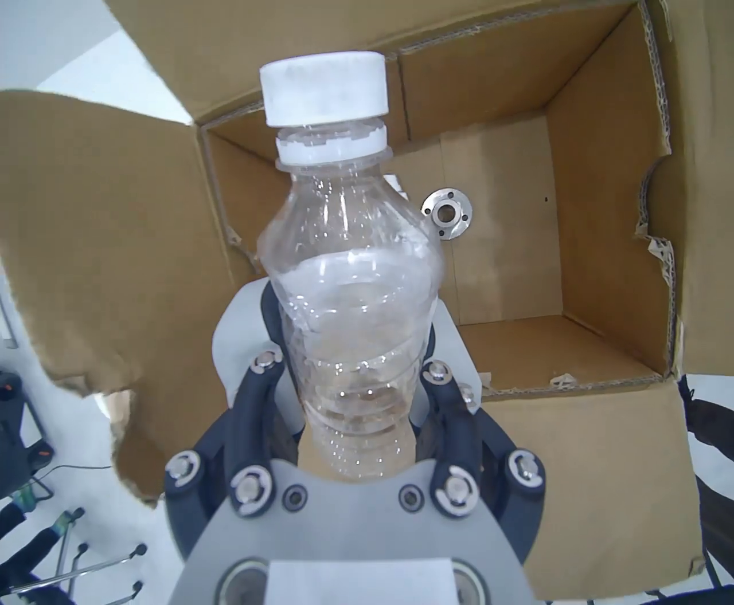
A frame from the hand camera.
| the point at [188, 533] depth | 6 cm |
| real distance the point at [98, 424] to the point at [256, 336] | 187 cm |
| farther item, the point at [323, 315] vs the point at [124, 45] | the point at [124, 45] |
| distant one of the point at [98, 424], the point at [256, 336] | the point at [98, 424] |
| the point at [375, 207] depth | 9 cm |
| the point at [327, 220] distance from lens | 9 cm |
